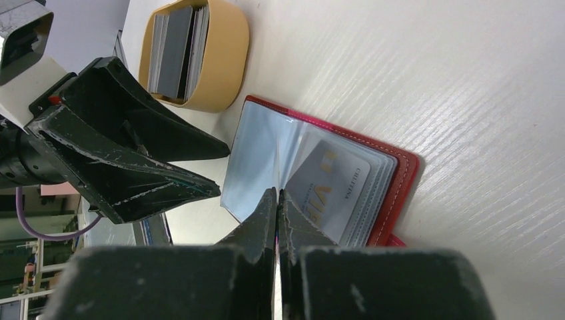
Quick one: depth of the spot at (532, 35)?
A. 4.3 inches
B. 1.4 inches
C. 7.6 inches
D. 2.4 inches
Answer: A.
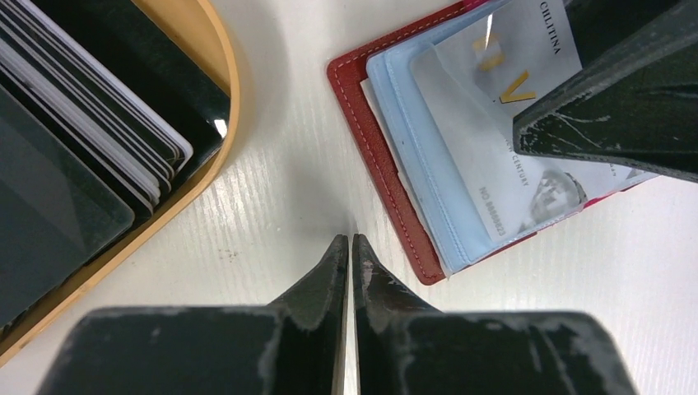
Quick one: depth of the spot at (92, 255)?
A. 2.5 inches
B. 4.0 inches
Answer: B.
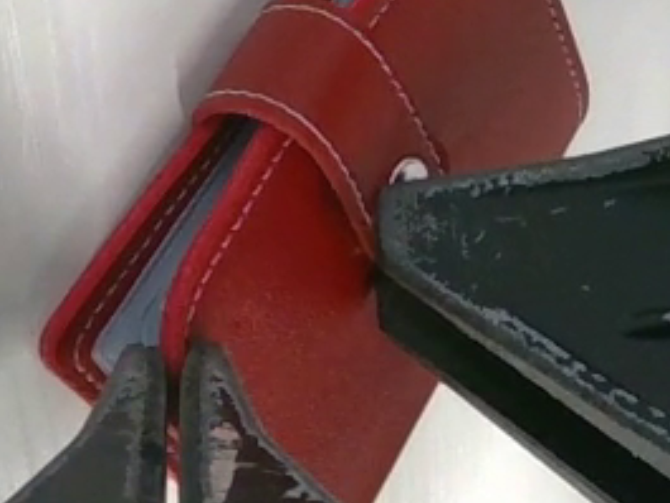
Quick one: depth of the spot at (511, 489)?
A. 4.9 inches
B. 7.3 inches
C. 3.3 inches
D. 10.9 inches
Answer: D.
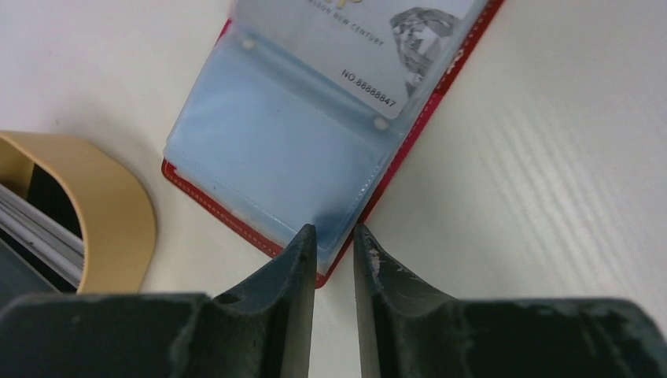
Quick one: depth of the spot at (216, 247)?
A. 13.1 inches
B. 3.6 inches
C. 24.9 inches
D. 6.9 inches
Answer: D.
